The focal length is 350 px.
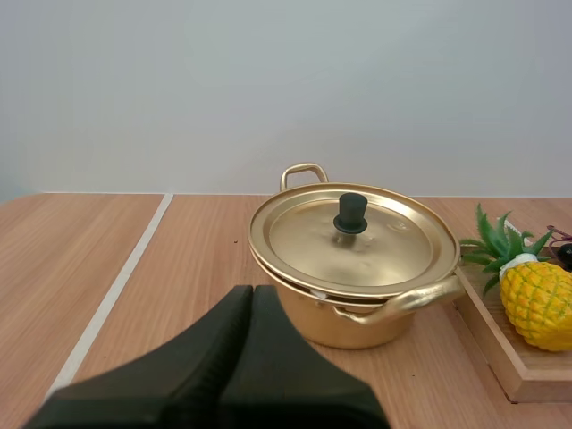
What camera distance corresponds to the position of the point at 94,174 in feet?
1.56

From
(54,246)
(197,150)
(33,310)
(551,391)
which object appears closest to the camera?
(551,391)

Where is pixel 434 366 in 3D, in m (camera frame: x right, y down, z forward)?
(0.109, 0.117, 0.263)

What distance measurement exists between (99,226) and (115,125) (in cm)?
13.1

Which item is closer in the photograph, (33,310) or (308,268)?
(308,268)

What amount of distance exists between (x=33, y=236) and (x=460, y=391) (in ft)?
1.50

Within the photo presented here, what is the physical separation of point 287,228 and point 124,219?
247mm

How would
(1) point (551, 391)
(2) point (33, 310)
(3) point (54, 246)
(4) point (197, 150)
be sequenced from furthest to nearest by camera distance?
(4) point (197, 150)
(3) point (54, 246)
(2) point (33, 310)
(1) point (551, 391)

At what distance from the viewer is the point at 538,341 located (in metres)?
0.25

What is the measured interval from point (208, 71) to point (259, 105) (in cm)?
7.1

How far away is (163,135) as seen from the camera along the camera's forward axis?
0.45 metres

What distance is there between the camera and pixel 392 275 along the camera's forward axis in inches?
9.54

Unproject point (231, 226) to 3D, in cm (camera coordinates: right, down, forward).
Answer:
(-7.5, 1.6, 42.6)

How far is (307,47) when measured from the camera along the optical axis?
40.1 centimetres

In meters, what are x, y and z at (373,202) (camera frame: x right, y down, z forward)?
(0.080, -0.011, 0.343)

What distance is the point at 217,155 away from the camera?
46.7cm

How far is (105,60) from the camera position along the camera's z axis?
1.315 ft

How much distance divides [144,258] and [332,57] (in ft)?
1.02

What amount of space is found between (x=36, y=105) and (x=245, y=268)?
1.101 ft

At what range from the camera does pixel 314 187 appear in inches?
14.11

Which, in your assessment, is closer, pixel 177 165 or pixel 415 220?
pixel 415 220

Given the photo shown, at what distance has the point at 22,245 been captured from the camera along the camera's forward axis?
15.07 inches

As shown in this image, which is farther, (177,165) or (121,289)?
(177,165)
